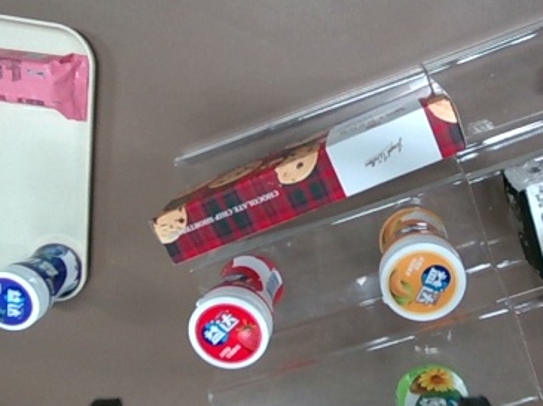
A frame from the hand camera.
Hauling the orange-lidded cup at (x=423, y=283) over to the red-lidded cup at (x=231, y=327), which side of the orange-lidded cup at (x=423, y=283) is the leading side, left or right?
left
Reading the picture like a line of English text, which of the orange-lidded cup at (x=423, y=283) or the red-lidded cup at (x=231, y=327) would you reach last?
the orange-lidded cup
